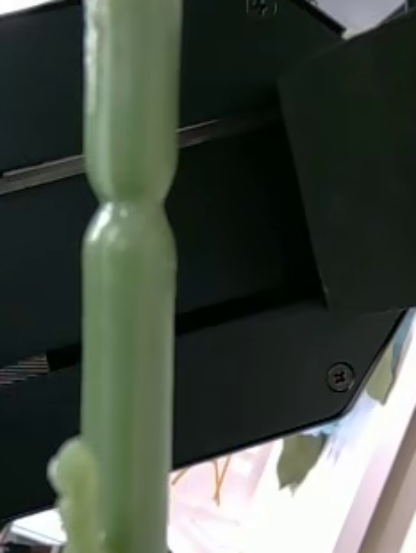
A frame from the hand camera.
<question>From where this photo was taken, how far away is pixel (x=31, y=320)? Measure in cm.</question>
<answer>9.0</answer>
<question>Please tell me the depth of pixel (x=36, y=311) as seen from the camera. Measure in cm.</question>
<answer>9.0</answer>
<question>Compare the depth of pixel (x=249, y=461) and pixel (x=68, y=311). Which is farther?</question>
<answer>pixel (x=249, y=461)</answer>
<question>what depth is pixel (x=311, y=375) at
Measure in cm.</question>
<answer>10.3</answer>
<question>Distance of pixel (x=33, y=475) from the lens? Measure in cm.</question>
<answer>9.1</answer>
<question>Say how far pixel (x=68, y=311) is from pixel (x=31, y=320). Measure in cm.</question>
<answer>0.5</answer>
